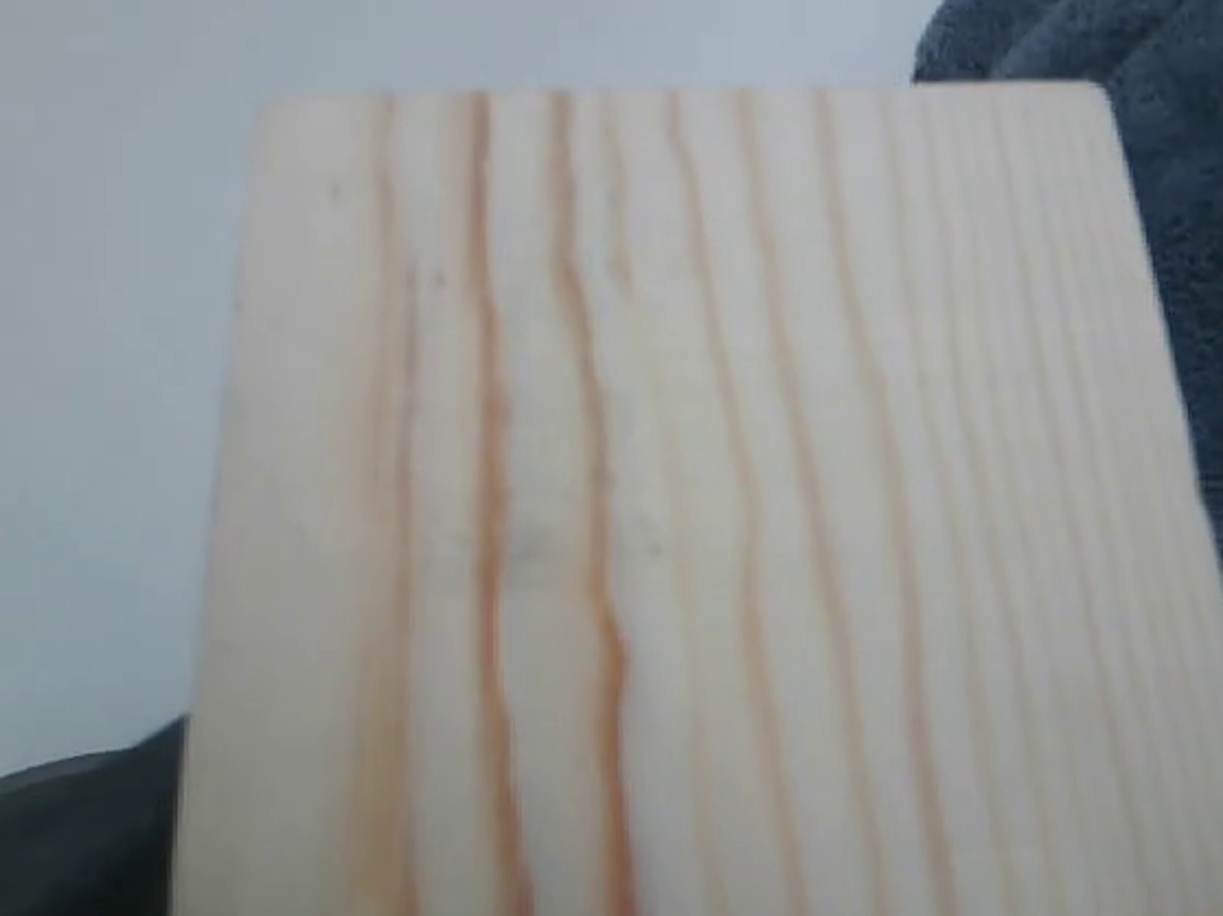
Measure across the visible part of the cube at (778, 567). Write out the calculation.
Physical size ≈ 6.7 cm
Endpoints: (209, 567), (1219, 567)
Size in the image = 1219 − 209 = 1010 px
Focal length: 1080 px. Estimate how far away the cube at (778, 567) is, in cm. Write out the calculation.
Depth = focal length × physical size ÷ size in the image = 1080 × 6.7 ÷ 1010 = 7.2 cm
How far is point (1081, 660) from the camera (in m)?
0.071
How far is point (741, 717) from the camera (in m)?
0.068
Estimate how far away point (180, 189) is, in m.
0.285
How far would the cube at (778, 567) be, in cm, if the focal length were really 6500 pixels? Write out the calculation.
Depth = focal length × physical size ÷ size in the image = 6500 × 6.7 ÷ 1010 = 43.1 cm
